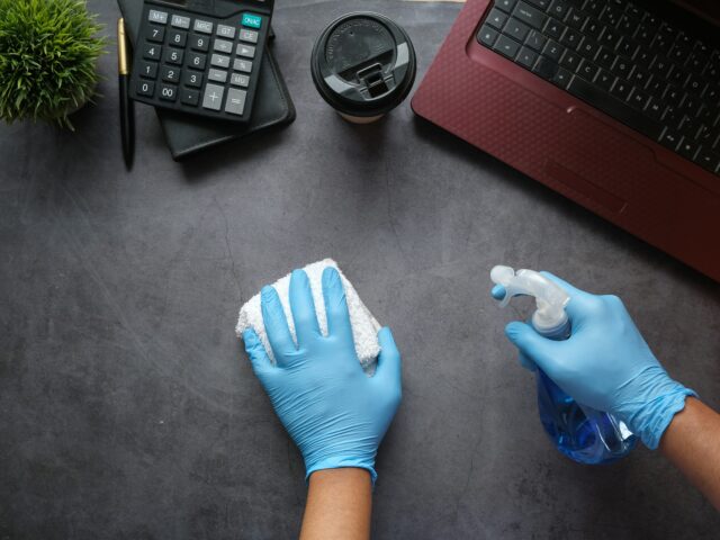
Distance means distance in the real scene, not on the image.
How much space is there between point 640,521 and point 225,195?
718 mm

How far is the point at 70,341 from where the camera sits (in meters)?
0.84

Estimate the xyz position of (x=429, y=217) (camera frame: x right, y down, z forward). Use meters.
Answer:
(0.10, -0.07, 0.84)

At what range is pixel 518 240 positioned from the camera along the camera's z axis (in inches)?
33.0

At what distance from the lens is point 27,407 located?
842mm

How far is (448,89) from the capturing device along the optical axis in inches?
31.5

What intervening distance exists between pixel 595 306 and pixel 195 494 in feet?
1.90

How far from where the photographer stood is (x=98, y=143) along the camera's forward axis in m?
0.86

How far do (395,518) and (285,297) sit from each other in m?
0.33

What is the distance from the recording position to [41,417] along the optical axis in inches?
33.1

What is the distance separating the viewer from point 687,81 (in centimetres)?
76

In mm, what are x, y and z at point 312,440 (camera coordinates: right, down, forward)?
(-62, 220, 787)

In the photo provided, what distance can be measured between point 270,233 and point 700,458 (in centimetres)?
59

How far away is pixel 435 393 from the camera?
2.71 feet

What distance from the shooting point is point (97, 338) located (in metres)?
0.84

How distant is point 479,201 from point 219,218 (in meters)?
0.36

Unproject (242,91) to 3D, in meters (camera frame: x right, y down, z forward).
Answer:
(-0.15, -0.23, 0.79)

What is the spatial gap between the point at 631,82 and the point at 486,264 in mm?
293
